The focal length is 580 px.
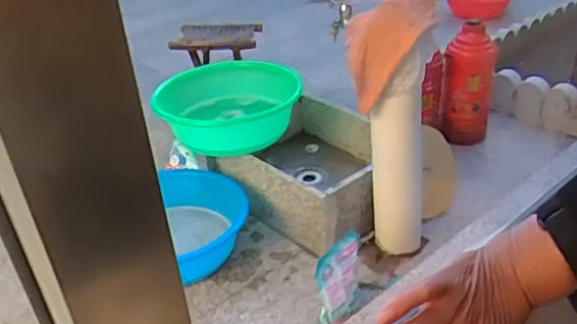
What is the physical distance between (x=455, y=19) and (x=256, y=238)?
69.48 inches

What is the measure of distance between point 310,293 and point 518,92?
1043 mm

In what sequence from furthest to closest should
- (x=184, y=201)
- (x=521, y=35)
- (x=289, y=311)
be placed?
(x=521, y=35), (x=184, y=201), (x=289, y=311)

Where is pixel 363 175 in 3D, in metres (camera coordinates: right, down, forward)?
(0.175, 0.032, 1.354)

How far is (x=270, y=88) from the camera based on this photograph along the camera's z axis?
64.22 inches

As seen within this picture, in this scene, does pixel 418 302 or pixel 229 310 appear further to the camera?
pixel 229 310

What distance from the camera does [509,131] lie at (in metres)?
1.806

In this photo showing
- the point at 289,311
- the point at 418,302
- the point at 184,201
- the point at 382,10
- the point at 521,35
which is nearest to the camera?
the point at 418,302

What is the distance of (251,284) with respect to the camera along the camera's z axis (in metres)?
1.315

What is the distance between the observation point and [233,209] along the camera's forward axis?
60.57 inches

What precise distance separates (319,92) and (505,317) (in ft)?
7.599

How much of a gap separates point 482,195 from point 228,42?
0.956 m

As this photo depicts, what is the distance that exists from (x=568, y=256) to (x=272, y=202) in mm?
1057

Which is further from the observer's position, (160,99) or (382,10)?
(160,99)

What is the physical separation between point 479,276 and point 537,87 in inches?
63.10

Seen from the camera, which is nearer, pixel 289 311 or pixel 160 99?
pixel 289 311

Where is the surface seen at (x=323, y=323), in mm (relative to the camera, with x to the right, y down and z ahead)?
(71, 326, 1153)

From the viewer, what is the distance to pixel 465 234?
4.198 ft

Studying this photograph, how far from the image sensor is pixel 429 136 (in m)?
1.450

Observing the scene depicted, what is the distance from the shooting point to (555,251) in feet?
1.360

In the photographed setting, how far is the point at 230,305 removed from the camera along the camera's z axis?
50.79 inches

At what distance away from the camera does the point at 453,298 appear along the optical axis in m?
0.405

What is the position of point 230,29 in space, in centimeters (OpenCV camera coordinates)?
(-19.5, -45.0, 202.2)
